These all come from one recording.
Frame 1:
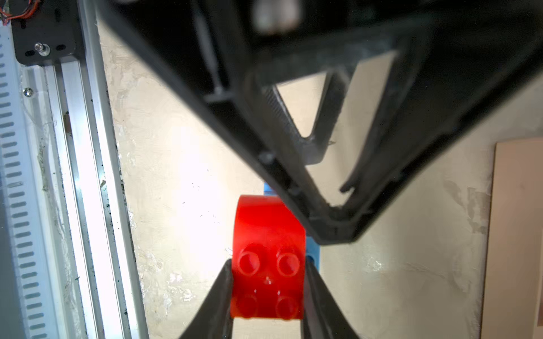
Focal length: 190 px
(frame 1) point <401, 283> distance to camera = 218 mm
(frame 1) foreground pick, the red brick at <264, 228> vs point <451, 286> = the red brick at <264, 228>
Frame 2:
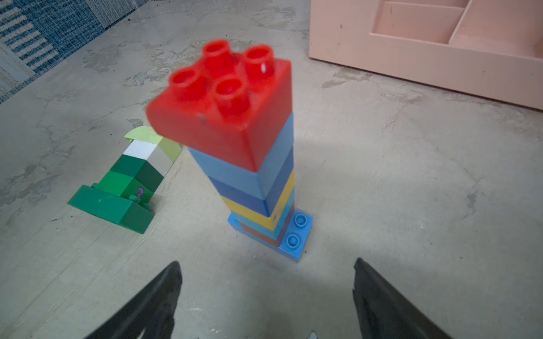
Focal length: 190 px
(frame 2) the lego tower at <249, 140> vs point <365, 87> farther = point <365, 87>
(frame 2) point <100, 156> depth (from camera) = 243 mm
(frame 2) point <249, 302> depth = 141 mm
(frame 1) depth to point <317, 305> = 61 mm
